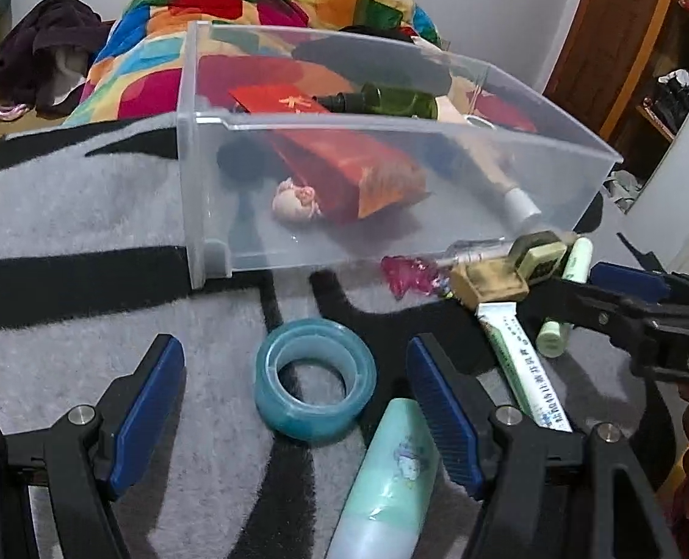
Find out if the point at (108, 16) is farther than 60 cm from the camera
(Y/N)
Y
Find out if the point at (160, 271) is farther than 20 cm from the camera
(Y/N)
N
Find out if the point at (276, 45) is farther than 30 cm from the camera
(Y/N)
N
